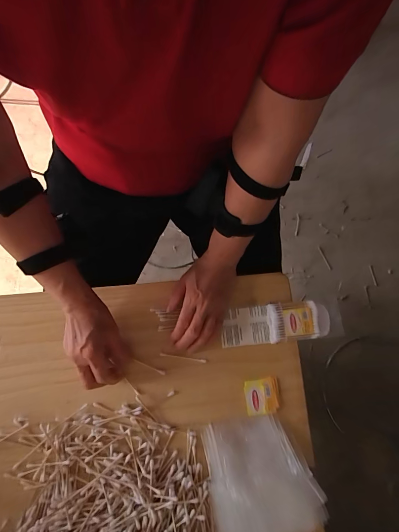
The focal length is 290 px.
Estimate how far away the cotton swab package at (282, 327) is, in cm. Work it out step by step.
Endpoints: (221, 329), (341, 319)
Real size ~ 18.7 cm
Apparent size = sqrt((341 - 221)**2 + (329 - 319)**2) = 120 px
Depth = focal length * real size / apparent size = 290 * 18.7 / 120 = 45.2 cm
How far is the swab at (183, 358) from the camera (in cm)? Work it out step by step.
Endpoints: (159, 354), (207, 361)
Real size ~ 7.4 cm
Apparent size = sqrt((207 - 159)**2 + (361 - 354)**2) = 49 px
Depth = focal length * real size / apparent size = 290 * 7.4 / 49 = 43.8 cm
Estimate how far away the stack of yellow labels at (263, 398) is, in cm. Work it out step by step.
Endpoints: (262, 378), (262, 415)
Real size ~ 5.6 cm
Apparent size = 415 - 378 = 37 px
Depth = focal length * real size / apparent size = 290 * 5.6 / 37 = 43.9 cm
